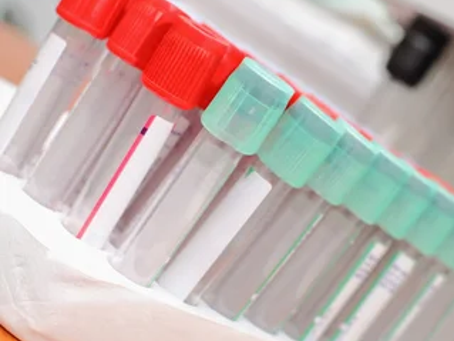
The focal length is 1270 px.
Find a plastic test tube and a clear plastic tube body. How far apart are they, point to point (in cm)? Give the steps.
Plastic test tube: pixel (147, 127), depth ~ 30.5 cm
Clear plastic tube body: pixel (177, 210), depth ~ 31.0 cm
Offset in the image plane ~ 2.1 cm
Depth offset = 31.0 - 30.5 = 0.5 cm
Straight-line distance = sqrt(offset in the image plane**2 + depth offset**2) = sqrt(2.1**2 + 0.5**2) = 2.2 cm
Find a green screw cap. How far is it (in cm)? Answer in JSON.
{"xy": [246, 107], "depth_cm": 30.2}
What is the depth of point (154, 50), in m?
0.308
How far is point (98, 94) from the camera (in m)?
0.318
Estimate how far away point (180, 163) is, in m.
0.311
